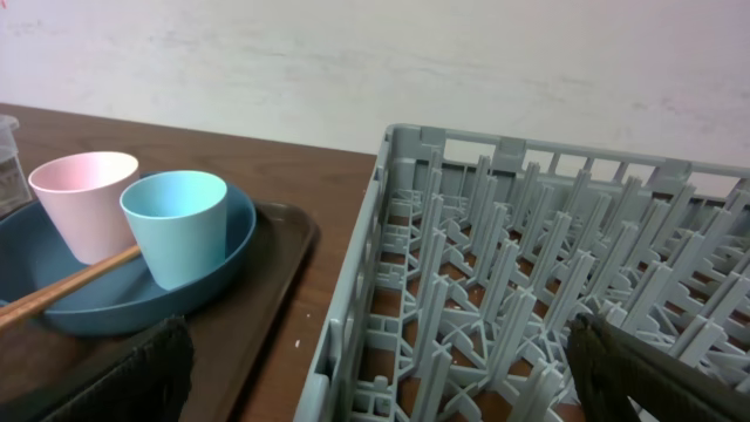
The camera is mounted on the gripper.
The brown tray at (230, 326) — left of the gripper or not? (Y/N)

Y.

gripper has to go right for the pink cup? (Y/N)

N.

How far ahead, along the approach direction, is the brown tray from the gripper fingers?

0.162 meters.

